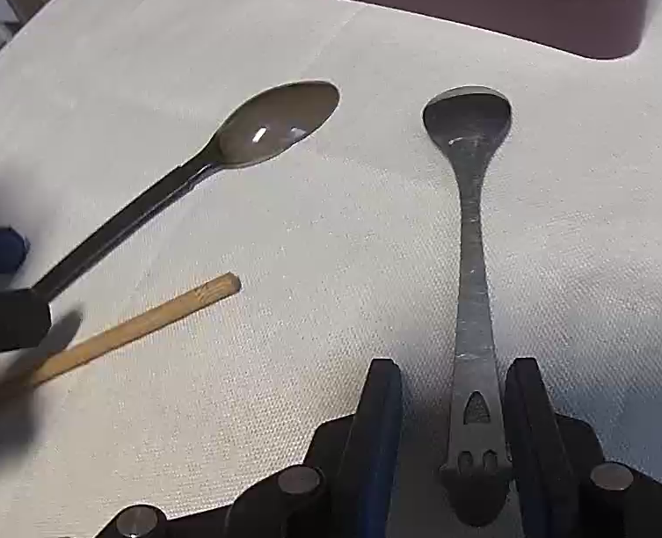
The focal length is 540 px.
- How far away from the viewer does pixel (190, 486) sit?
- 13.5 centimetres from the camera.
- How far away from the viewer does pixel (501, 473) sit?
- 11.3 centimetres from the camera.
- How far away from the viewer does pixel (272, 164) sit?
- 18.1 centimetres from the camera.
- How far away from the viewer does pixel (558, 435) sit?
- 8.9 centimetres from the camera.
